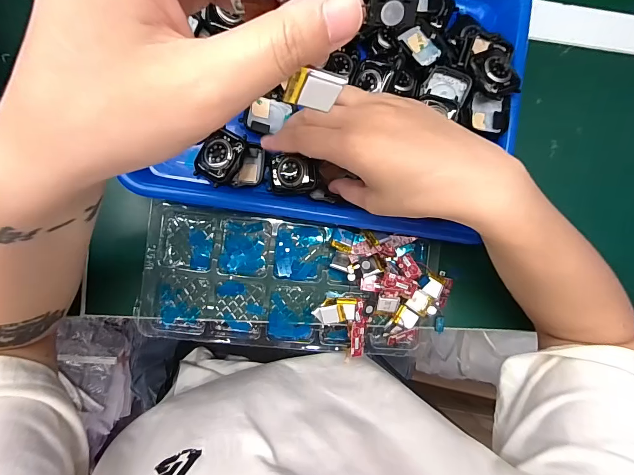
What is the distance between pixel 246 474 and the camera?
222 millimetres

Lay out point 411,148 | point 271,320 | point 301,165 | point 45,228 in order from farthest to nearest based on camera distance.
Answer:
point 271,320, point 301,165, point 411,148, point 45,228

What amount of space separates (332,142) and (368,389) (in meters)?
0.24

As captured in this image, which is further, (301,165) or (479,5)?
(479,5)

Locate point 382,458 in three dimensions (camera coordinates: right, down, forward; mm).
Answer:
(48, 164, 253)

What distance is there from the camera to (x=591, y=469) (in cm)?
20.8

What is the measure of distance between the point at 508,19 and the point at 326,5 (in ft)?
1.03

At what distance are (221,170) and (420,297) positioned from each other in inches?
8.17

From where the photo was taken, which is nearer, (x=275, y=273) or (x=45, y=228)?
(x=45, y=228)

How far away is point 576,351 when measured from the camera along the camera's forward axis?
0.27 metres

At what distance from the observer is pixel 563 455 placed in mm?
220

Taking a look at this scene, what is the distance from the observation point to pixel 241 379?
32.3cm

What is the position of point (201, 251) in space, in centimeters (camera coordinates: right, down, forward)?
(-10.4, 1.3, 30.5)

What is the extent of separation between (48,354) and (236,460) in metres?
0.15

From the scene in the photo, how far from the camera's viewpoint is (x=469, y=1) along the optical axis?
1.121ft

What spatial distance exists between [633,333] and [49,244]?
0.39 meters

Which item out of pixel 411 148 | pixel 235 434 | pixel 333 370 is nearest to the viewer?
pixel 411 148

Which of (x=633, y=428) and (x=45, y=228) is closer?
(x=45, y=228)

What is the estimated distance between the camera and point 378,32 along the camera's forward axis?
30.8 centimetres

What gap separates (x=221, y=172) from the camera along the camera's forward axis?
27.5cm

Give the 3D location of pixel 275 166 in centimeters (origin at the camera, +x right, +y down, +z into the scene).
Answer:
(-3.6, -5.9, 29.1)

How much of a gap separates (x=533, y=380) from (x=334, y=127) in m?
0.26

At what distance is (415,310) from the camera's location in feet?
1.04
